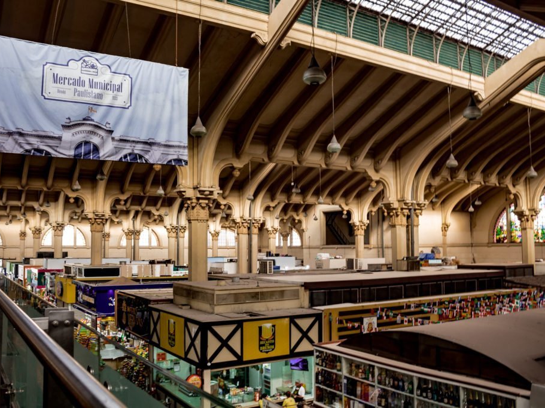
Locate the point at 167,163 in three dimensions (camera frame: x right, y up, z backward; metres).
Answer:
(-2.19, 0.84, -10.10)

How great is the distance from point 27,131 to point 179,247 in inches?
1044

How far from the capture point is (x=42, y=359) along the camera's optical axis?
3.79 feet

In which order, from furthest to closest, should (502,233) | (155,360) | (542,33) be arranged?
1. (502,233)
2. (542,33)
3. (155,360)

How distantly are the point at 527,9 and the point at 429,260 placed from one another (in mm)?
18402

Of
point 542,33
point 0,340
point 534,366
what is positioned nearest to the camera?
point 0,340

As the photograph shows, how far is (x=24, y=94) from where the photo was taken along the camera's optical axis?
8.71 m

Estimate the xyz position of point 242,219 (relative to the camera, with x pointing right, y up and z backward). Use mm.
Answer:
(-1674, -868, -27089)

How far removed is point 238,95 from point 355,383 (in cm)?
866

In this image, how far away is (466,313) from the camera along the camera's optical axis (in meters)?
18.9

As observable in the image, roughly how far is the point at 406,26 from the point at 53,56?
38.7ft

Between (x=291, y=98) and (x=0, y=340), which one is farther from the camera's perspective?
(x=291, y=98)

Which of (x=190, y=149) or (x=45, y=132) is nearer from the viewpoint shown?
(x=45, y=132)

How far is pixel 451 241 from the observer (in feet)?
132

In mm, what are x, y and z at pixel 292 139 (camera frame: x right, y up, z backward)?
(799, 2628, -19780)

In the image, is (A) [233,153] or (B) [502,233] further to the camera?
(B) [502,233]

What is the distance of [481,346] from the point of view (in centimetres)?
827

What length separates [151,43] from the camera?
1309cm

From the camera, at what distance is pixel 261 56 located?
43.8 ft

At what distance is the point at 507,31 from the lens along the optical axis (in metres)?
17.6

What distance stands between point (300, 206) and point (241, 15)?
1124 inches

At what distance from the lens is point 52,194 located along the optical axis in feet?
107

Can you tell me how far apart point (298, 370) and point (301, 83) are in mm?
9154
